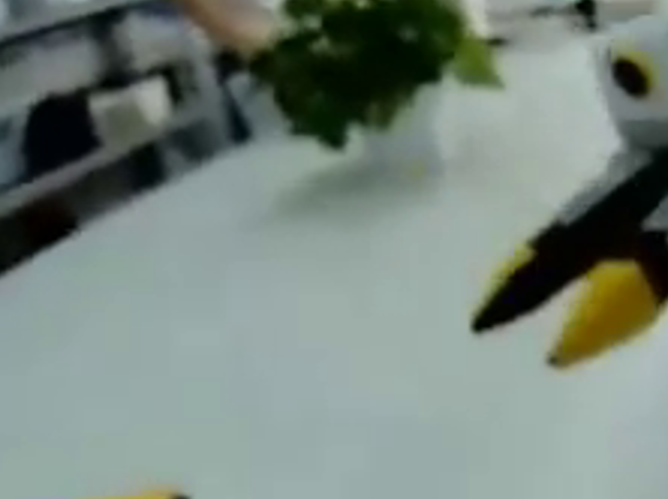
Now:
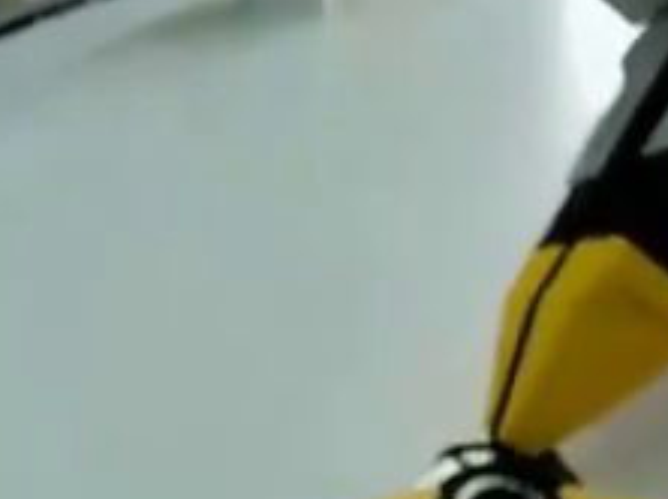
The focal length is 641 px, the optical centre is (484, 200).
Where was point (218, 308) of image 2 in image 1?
[418, 445]
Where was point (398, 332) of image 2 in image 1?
[518, 456]
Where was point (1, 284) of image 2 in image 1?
[270, 433]
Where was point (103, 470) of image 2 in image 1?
out of view
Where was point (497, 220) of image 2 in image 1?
[573, 384]
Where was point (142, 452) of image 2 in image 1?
out of view
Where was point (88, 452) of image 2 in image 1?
out of view
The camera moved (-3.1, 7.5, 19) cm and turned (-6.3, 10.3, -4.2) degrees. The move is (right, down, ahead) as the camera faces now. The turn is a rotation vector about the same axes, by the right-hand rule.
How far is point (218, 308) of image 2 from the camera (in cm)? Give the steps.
Same point in image 1: (418, 445)
Lens distortion: too large to triangulate
Estimated depth ~ 21.5 cm
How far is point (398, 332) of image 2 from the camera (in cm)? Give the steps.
Same point in image 1: (518, 456)
Lens distortion: too large to triangulate
Estimated depth ~ 20.4 cm
